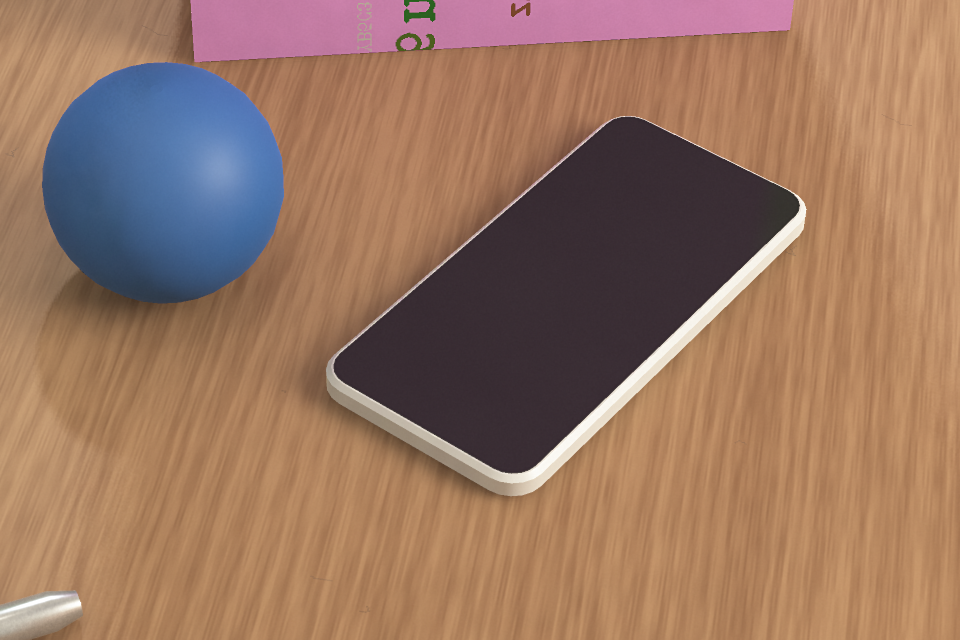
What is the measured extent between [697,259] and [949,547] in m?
0.118

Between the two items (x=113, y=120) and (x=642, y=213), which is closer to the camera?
(x=113, y=120)

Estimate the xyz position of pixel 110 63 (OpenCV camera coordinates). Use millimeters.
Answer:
(-115, -80, 841)

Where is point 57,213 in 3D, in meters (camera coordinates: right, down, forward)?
(-0.115, -0.029, 0.732)

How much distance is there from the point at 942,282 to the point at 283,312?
0.189 meters

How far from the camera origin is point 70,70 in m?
0.838

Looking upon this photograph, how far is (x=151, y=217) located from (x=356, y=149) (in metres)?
0.110

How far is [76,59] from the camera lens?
0.842 metres

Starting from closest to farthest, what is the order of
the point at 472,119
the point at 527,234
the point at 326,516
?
the point at 326,516 → the point at 527,234 → the point at 472,119

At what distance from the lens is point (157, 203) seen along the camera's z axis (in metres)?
0.717

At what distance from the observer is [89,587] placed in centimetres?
68.7

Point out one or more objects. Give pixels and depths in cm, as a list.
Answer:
- phone [565, 304]: 75.5 cm

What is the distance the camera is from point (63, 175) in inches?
28.63

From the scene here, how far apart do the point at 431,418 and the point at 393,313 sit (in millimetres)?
42

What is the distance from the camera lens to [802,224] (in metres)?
0.787

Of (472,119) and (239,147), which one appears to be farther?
(472,119)

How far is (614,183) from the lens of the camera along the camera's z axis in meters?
0.792

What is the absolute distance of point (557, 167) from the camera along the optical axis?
31.38 inches
